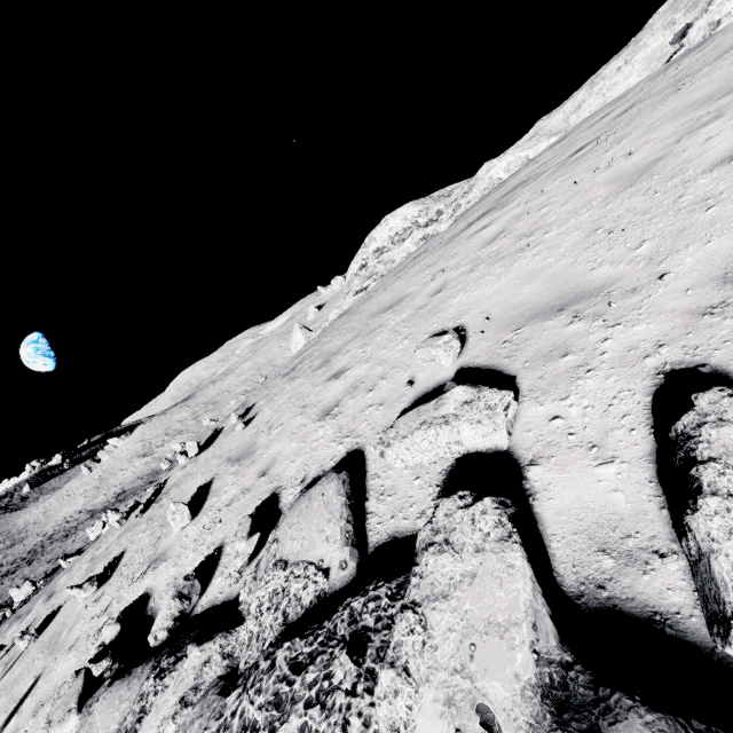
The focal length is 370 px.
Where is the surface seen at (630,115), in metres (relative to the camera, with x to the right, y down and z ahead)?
(4.93, -4.70, 6.85)

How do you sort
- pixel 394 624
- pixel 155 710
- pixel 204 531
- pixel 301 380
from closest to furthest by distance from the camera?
1. pixel 394 624
2. pixel 155 710
3. pixel 204 531
4. pixel 301 380

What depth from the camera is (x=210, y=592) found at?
4320 mm

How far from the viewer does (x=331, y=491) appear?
3.64 m

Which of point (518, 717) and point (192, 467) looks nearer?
point (518, 717)

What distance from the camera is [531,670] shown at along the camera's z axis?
1.62 meters

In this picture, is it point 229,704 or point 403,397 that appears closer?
point 229,704

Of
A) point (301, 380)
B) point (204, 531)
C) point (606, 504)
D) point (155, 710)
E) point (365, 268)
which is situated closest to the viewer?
point (606, 504)

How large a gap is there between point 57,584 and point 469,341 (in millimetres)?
12342

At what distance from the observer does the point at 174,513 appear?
619 cm

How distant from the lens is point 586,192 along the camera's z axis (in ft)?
17.7

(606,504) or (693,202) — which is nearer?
(606,504)

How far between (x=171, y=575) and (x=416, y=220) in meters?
13.5

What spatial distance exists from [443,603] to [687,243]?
3677 millimetres

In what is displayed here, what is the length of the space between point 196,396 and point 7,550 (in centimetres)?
3693

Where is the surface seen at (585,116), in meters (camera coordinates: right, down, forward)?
(6.00, -6.85, 10.03)

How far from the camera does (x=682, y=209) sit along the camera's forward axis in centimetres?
369

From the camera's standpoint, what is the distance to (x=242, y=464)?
659 cm

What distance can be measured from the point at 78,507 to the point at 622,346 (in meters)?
76.3

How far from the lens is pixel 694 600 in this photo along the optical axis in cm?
172

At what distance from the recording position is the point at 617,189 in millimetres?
4855

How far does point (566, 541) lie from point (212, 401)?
240 feet

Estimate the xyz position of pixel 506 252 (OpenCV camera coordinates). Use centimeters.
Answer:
(221, -179, 576)
